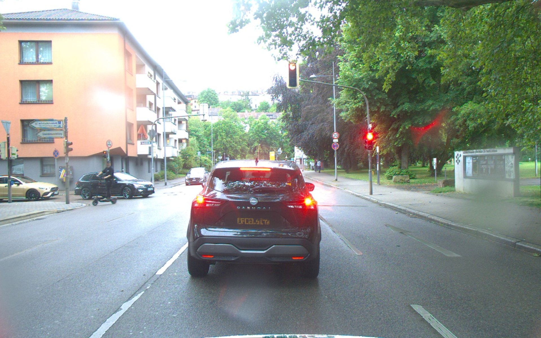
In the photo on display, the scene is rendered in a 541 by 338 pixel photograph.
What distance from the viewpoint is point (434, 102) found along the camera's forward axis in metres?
32.1

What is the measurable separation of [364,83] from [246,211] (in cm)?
2905

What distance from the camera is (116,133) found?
111 feet

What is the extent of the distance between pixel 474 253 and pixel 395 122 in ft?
88.4

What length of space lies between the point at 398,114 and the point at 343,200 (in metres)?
18.0

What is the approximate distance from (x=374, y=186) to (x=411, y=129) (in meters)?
7.63

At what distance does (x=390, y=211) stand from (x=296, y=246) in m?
11.1

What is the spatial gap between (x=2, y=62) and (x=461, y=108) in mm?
32567

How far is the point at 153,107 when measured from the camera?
1872 inches

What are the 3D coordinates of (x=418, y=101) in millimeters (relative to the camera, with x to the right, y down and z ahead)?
(10756, -4601, 34062)

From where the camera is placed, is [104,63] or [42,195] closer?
[42,195]

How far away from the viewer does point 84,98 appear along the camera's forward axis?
33766mm

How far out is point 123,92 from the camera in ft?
115

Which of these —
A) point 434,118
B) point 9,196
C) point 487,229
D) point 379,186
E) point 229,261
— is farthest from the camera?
point 434,118

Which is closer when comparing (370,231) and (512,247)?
(512,247)

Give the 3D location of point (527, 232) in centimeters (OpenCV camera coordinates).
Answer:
(538, 135, 970)

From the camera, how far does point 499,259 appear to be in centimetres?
787

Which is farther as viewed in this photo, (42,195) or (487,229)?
(42,195)

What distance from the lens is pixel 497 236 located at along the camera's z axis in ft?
32.6

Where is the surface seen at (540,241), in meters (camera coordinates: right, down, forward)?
(5.10, 1.38, 8.73)

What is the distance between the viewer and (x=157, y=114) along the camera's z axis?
43.8m

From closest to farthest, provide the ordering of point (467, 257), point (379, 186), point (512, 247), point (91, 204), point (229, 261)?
point (229, 261)
point (467, 257)
point (512, 247)
point (91, 204)
point (379, 186)

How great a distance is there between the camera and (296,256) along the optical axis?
18.7ft
